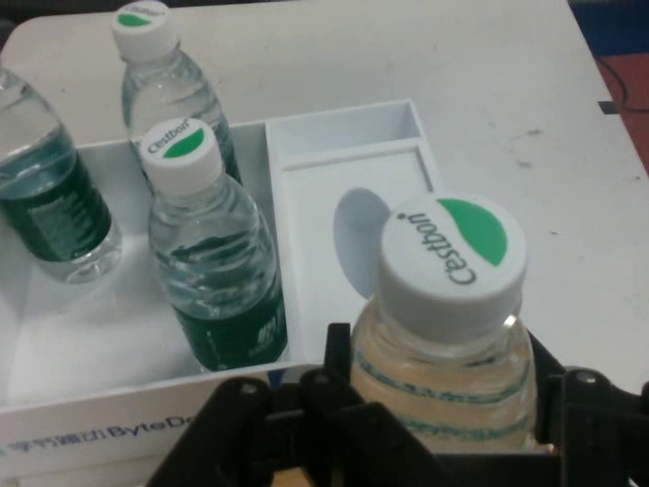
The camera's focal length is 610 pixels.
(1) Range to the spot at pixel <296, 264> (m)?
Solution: 0.347
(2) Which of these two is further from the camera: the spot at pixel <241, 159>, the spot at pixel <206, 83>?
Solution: spot at pixel <241, 159>
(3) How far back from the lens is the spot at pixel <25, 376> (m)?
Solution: 0.401
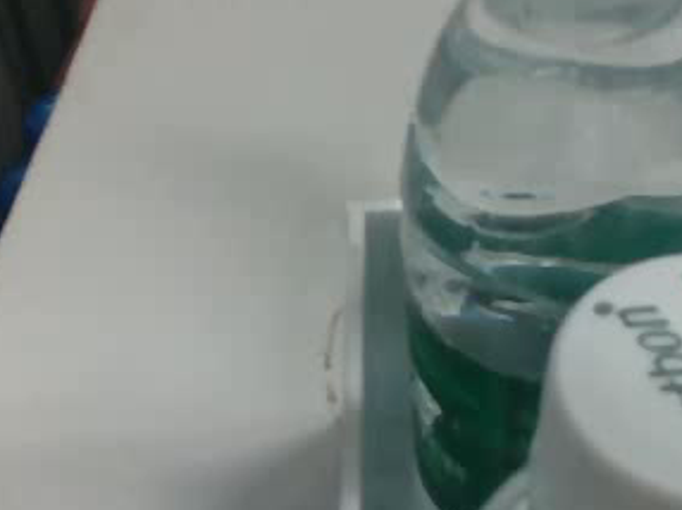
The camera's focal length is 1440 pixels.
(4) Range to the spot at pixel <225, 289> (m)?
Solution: 0.401
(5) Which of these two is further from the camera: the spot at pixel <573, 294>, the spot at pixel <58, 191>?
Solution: spot at pixel <58, 191>
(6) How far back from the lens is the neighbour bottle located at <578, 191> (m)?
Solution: 0.228
